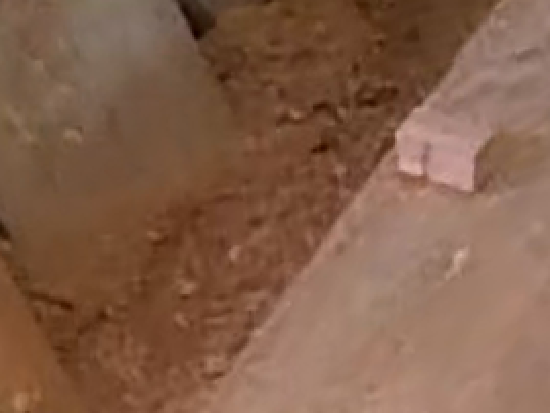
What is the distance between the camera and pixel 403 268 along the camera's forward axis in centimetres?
103.8

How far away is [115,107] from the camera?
153.1 centimetres

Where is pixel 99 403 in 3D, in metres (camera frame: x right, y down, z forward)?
(-0.153, 0.172, 1.445)

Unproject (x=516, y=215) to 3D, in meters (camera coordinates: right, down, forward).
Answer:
(0.159, 0.006, 1.053)

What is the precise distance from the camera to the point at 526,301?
1.01m

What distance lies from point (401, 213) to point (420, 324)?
0.293 feet

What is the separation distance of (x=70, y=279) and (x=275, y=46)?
0.35m

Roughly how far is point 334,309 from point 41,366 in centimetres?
46.7

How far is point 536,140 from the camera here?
42.94 inches

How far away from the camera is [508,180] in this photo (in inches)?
41.89

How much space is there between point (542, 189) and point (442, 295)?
109mm

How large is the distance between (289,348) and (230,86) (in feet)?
2.17

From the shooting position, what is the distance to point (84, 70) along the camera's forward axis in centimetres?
150.8

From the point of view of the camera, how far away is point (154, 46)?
1566 millimetres

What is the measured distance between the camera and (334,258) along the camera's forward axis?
104.8 centimetres

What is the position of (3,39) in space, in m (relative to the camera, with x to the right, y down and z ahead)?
(-0.242, -0.150, 1.457)

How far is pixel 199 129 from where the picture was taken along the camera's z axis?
1.58 meters

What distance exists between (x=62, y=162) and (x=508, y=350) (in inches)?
24.98
